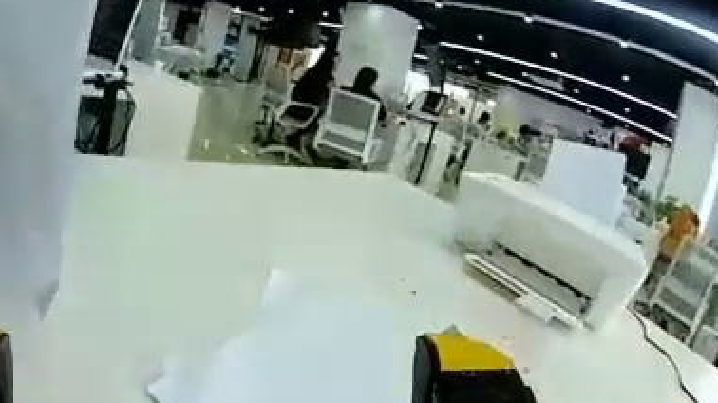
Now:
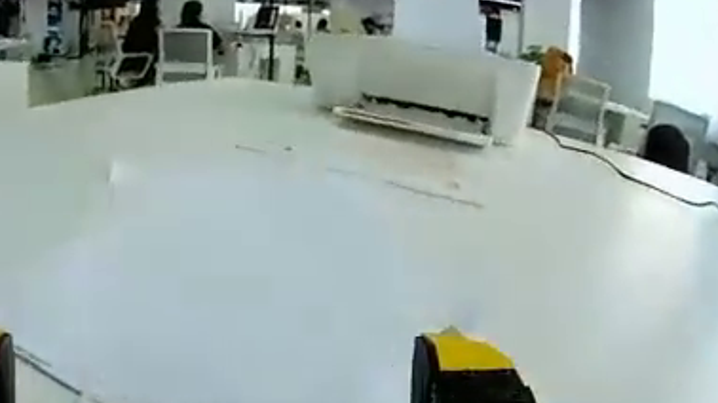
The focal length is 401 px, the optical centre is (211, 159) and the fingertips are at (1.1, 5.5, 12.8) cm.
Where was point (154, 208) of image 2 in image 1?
[299, 325]
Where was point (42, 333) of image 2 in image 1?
out of view
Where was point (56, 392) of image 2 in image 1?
out of view
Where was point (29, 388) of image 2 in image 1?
out of view
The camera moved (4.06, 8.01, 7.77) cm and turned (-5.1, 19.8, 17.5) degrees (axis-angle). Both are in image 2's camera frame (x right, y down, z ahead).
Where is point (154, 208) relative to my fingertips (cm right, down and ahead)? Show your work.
Match in image 1: (299, 325)
Lens distortion: too large to triangulate
Depth by eye ≈ 31.8 cm
Right of the camera = (x − centre x) × depth ÷ focal length = (154 − 211) × 31.8 ÷ 401 = -4.5 cm
Down from the camera = (y − centre y) × depth ÷ focal length = (208 − 159) × 31.8 ÷ 401 = 3.9 cm
From the fingertips = (right, down, depth) − fingertips = (-4.5, 3.9, 31.8) − (1.1, 5.5, 12.8) = (-5.6, -1.6, 19.0) cm
Between the fingers? no
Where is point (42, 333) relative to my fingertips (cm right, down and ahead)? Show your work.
Match in image 1: out of view, so can't triangulate
Depth by eye ≈ 17.2 cm
Right of the camera ≈ -8.3 cm
Down from the camera ≈ 8.6 cm
From the fingertips = (right, down, depth) − fingertips = (-8.3, 8.6, 17.2) − (1.1, 5.5, 12.8) = (-9.4, 3.1, 4.4) cm
Between the fingers? no
